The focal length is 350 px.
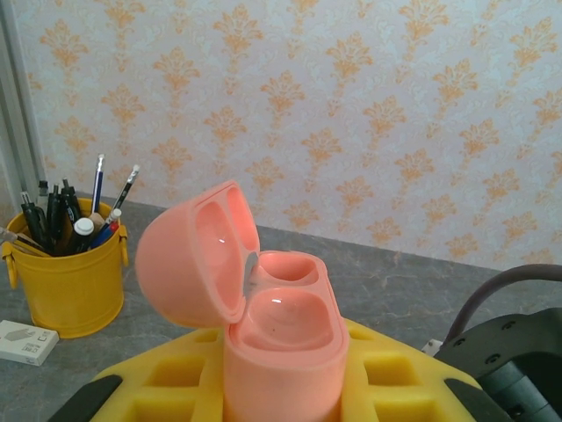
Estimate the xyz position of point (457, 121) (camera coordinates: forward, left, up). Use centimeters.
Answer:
(47.5, -25.0, 12.5)

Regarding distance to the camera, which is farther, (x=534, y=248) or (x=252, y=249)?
(x=534, y=248)

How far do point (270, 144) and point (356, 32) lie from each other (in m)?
0.182

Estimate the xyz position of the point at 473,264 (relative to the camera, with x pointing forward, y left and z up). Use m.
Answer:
(0.616, -0.354, -0.094)

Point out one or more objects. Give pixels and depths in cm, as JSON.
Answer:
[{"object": "coral-pink charging case", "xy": [281, 338], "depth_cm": 6.4}, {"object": "small white box", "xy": [26, 341], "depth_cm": 33.5}]

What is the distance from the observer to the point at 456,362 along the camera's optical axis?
0.510ft

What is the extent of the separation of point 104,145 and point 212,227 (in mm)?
512

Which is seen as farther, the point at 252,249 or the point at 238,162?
the point at 238,162

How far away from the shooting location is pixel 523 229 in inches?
22.49

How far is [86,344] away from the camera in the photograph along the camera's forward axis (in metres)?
0.358

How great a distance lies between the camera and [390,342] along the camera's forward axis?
0.073 m

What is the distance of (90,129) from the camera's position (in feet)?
1.644

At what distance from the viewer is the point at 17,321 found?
36.1 cm

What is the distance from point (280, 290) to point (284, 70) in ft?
1.390

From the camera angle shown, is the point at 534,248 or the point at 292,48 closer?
the point at 292,48

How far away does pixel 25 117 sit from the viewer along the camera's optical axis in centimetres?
48.2

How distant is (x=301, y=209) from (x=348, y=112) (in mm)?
170

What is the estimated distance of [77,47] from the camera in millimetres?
439
